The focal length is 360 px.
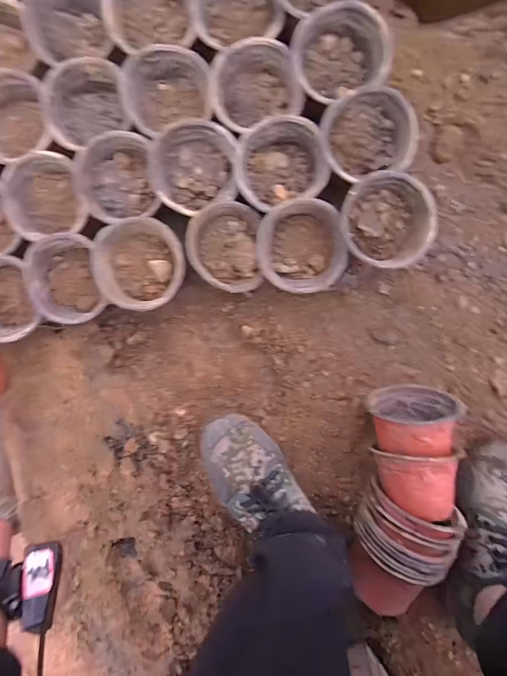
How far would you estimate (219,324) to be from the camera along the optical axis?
46.6cm

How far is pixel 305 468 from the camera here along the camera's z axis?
45.8 centimetres

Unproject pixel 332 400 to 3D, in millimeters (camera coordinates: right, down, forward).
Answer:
(102, 80, 462)

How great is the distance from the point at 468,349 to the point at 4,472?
1.777 feet

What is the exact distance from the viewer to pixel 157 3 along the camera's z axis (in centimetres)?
40.7

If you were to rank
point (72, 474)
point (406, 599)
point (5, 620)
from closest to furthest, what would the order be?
point (5, 620), point (406, 599), point (72, 474)

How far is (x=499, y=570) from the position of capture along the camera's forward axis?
1.217ft

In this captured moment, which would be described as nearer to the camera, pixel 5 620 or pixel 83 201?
pixel 5 620

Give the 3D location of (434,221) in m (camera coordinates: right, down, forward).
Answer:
(0.188, -0.121, 0.371)

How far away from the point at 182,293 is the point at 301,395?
0.663 feet

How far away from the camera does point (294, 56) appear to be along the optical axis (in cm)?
37.9

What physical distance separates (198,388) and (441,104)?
18.12 inches

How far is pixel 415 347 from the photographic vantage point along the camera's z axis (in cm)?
44.6

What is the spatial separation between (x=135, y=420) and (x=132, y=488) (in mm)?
87

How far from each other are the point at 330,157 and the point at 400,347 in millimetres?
238

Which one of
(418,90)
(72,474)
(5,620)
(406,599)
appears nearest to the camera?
(5,620)

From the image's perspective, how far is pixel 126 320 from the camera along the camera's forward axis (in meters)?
0.476

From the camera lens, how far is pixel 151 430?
0.475 metres

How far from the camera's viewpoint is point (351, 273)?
45.2 cm

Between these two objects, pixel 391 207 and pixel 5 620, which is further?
pixel 391 207

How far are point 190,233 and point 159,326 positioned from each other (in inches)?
5.38

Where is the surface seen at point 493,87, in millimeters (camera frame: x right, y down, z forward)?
(284, -296, 423)

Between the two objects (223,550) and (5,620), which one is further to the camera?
(223,550)
